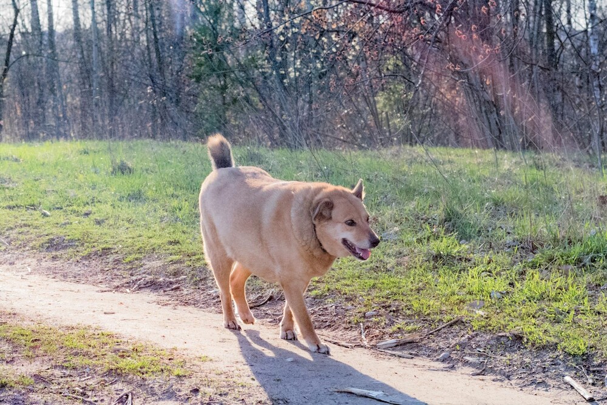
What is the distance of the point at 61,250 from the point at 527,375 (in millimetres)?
5705

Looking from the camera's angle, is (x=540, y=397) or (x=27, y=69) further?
(x=27, y=69)

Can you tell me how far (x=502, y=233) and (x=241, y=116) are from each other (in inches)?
411

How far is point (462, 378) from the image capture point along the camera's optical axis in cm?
427

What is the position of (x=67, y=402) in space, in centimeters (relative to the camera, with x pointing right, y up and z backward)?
(-125, -106, -332)

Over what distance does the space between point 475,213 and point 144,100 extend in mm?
14323

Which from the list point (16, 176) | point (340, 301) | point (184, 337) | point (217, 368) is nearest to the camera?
point (217, 368)

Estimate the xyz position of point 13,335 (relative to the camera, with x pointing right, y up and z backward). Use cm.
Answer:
(-193, -89, -418)

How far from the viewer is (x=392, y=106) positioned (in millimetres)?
17609

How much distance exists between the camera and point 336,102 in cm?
1232

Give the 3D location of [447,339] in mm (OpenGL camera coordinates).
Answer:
(1114, -1062, -4863)

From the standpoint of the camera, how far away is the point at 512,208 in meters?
7.37

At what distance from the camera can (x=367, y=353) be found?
473cm

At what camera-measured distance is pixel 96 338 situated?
4.29 meters

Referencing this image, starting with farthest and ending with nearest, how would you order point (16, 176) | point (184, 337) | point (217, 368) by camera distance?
point (16, 176), point (184, 337), point (217, 368)

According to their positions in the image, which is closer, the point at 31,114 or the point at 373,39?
the point at 373,39

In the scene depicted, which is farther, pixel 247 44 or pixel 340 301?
pixel 247 44

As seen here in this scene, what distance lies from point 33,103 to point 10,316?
84.7 ft

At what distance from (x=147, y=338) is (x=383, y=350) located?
69.9 inches

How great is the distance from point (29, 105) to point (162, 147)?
1542cm

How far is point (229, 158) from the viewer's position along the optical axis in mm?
5926

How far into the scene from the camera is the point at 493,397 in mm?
3828

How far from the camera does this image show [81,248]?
25.3 feet
